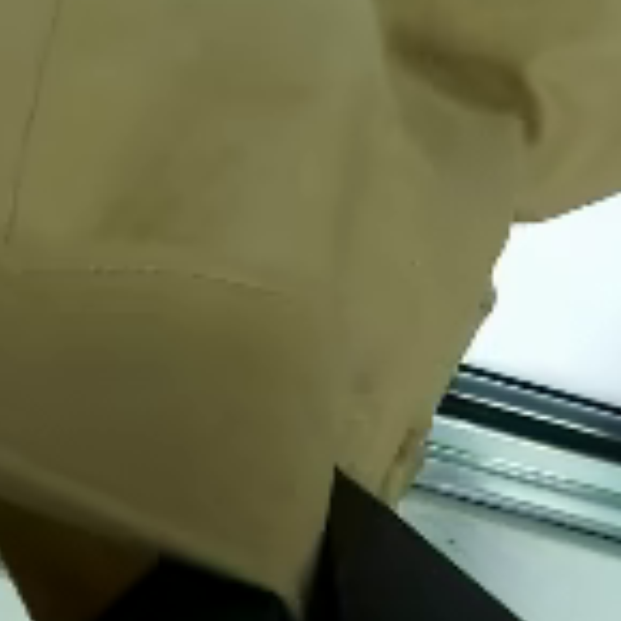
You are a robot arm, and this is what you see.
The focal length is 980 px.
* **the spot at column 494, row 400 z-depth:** 47.0 cm
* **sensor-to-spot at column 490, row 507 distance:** 48.7 cm
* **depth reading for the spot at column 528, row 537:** 49.0 cm
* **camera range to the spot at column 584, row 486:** 47.9 cm
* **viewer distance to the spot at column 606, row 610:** 49.8 cm
